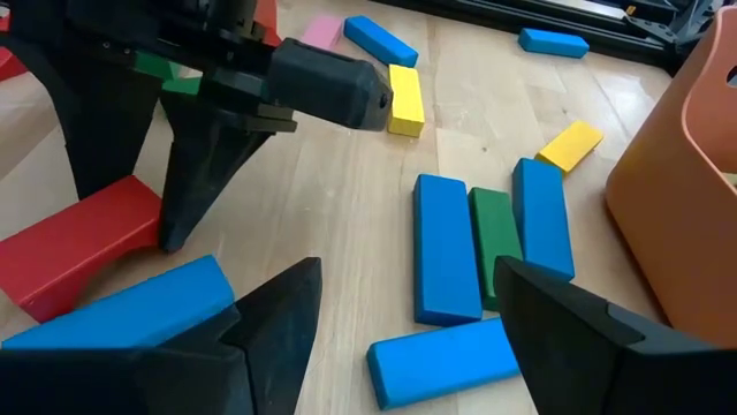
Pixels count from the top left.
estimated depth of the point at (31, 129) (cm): 21
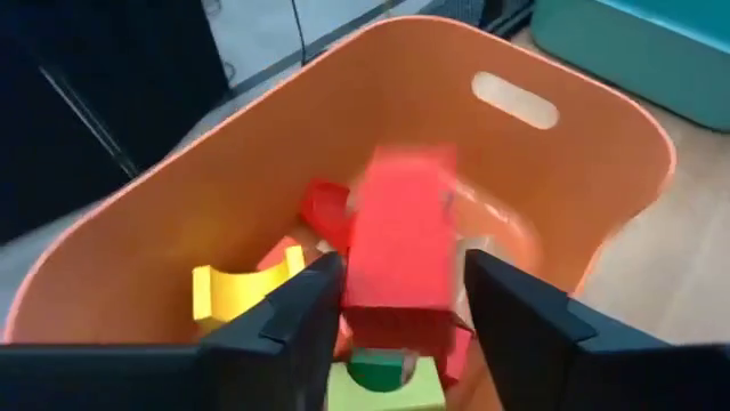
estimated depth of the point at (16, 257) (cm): 113
